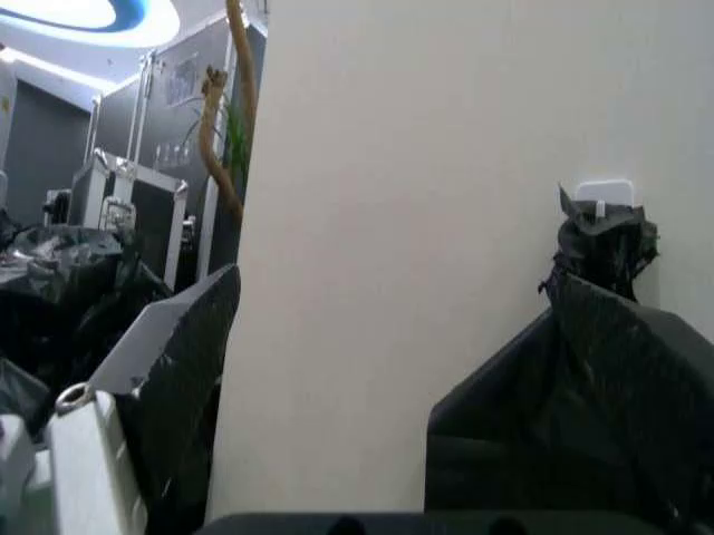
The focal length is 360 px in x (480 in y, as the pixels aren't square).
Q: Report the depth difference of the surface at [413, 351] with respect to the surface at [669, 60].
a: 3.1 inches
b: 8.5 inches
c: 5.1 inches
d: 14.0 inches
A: c
